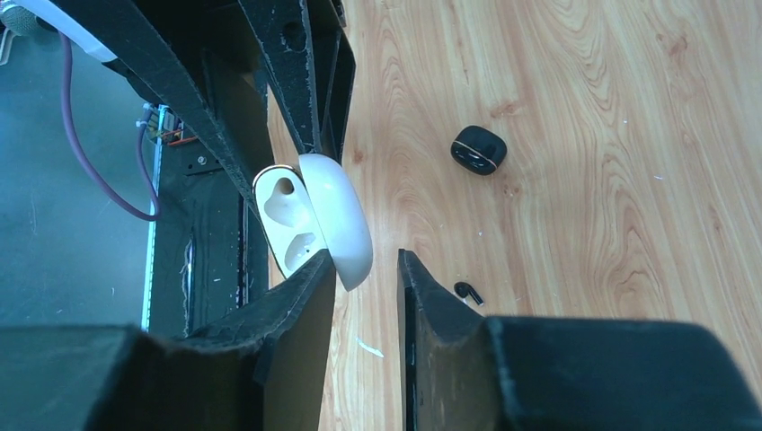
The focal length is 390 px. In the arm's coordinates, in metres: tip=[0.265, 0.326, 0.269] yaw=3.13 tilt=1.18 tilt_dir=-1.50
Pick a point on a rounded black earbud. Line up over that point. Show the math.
Rounded black earbud: at (478, 147)
Spot straight below the gripper: (361, 259)
Gap right in the image ~ 0.064 m
Gap up in the image ~ 0.150 m
Image right, in the arm's axes = (cos(yaw), sin(yaw)) = (cos(3.13), sin(3.13)) = (-1.000, 0.012)
Image up, in the arm's axes = (-sin(yaw), cos(yaw)) = (-0.012, -1.000)
Move = gap right * image right + gap up * image up = 0.064 * (-1.000, 0.012) + 0.150 * (-0.012, -1.000) = (-0.066, -0.149) m
New position = tip + move = (0.265, 0.326) + (-0.066, -0.149) = (0.199, 0.177) m
Length of the move = sqrt((-0.066)**2 + (-0.149)**2) = 0.163 m
Lined up before the move (within 0.02 m)? 0.163 >= 0.02, so no
